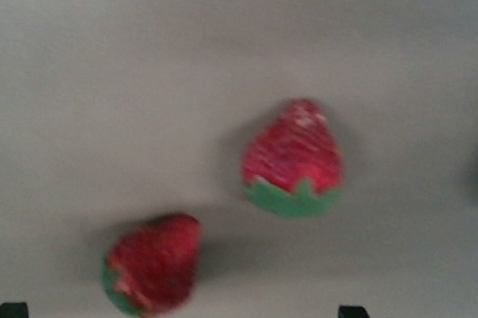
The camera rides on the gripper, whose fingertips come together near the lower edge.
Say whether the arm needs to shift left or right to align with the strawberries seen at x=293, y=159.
right
